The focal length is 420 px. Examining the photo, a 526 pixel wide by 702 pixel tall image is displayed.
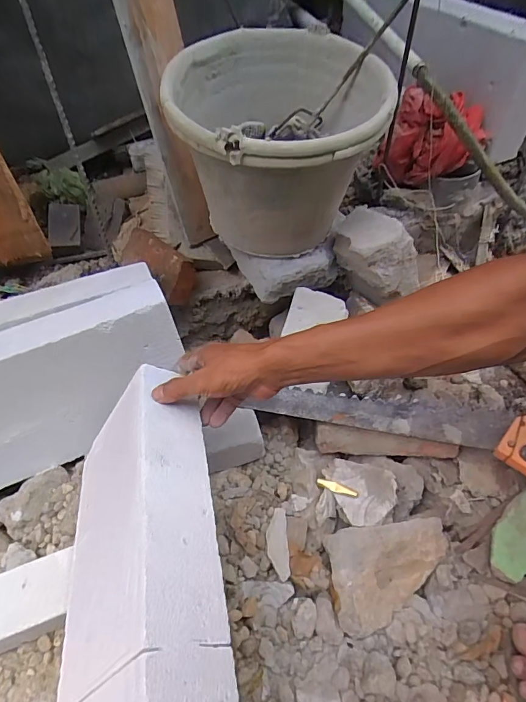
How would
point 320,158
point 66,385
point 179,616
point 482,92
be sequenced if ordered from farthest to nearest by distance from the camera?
1. point 482,92
2. point 66,385
3. point 320,158
4. point 179,616

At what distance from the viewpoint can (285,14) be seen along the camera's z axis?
1053mm

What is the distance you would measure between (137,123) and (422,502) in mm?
875

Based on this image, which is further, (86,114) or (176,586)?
(86,114)

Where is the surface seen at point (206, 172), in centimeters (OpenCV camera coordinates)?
(-7.6, -23.8, 57.1)

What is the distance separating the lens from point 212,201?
0.618 meters

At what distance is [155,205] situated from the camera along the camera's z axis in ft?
2.662

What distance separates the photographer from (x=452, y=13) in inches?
27.64

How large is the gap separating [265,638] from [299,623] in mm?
44

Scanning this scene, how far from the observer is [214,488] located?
0.589 m

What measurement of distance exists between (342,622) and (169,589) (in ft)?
0.855

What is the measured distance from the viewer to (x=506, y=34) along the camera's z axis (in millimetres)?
712

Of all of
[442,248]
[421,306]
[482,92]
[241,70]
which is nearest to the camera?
[421,306]

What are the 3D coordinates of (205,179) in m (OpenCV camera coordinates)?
(-0.080, -0.235, 0.586)

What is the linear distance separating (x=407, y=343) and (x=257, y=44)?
50.4 cm

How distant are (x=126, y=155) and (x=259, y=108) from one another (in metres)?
0.369

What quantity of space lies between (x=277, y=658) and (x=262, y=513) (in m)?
0.160

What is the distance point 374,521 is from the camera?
1.838 feet

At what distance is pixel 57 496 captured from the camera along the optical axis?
0.590 metres

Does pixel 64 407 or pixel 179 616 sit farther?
pixel 64 407

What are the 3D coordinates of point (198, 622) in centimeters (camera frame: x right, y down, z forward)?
(-5.1, 21.2, 32.4)

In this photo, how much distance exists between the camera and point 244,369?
427 millimetres

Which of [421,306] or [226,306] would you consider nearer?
[421,306]
